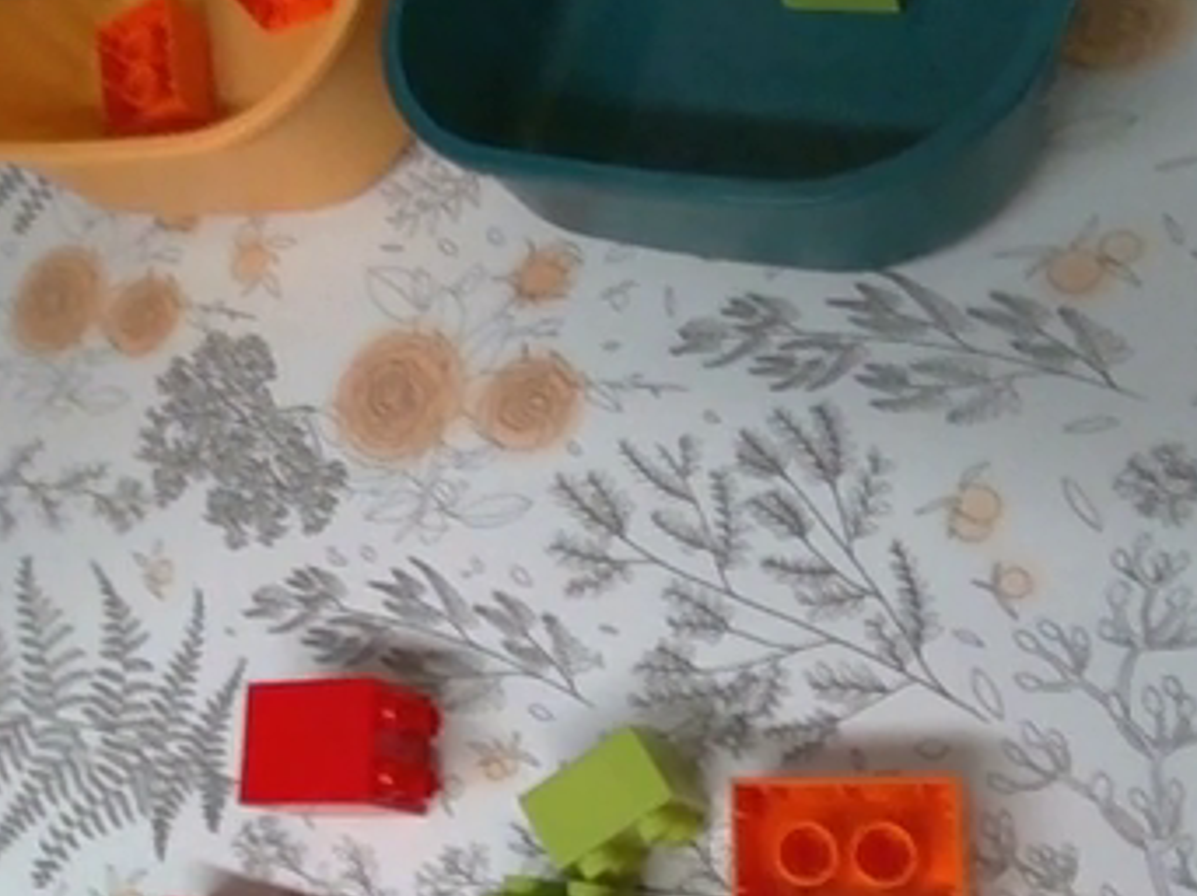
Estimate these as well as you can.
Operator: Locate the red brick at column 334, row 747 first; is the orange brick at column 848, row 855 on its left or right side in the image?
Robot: right
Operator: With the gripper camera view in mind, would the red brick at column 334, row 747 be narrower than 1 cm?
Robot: no
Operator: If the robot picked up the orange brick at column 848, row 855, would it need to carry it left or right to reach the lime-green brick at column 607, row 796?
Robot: left
